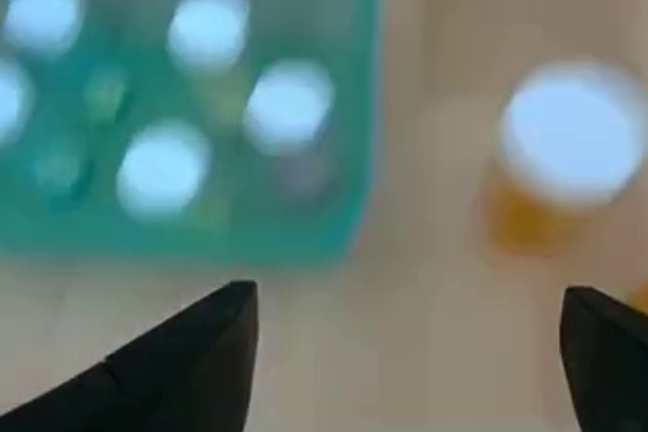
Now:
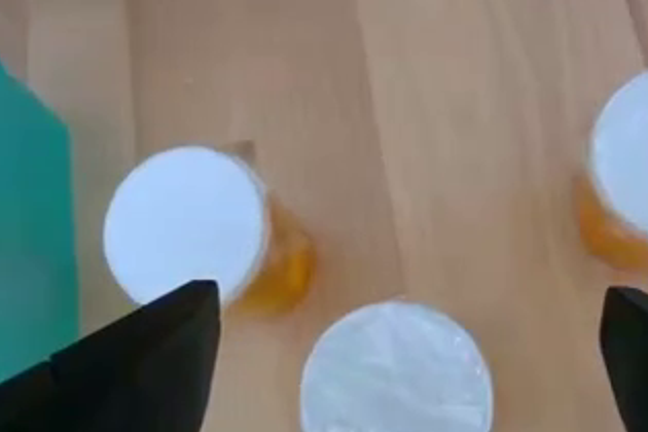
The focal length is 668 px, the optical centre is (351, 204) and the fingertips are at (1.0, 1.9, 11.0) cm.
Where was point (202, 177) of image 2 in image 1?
[593, 110]
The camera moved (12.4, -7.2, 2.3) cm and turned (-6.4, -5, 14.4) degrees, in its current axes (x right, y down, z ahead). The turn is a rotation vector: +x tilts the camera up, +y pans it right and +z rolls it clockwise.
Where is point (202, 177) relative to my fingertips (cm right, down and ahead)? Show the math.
In image 1: (593, 110)
Lens distortion: small
Without the rotation = (593, 110) rotated by (6.4, 5, -14.4) degrees = (625, -41)
Shift in x = 625 - 202 = 423 px
Pixels from centre = 625 - 351 = 274 px
Depth = (focal length * move right - pixels from centre * move ahead) / shift = (668 * 12.4 - 274 * 2.3) / 423 = (8283.2 - 630.2) / 423 = 7653 / 423 = 18.1 cm
Right of the camera = (x - centre x) * depth / focal length = (202 - 351) * 18.1 / 668 = -4.0 cm
Down from the camera = (y - centre y) * depth / focal length = (177 - 204) * 18.1 / 668 = -0.7 cm
From the fingertips = (right, down, depth) - fingertips = (-4.0, -0.7, 18.1) - (1.0, 1.9, 11.0) = (-5.0, -2.6, 7.1) cm
Would the fingertips close on that exact spot? no
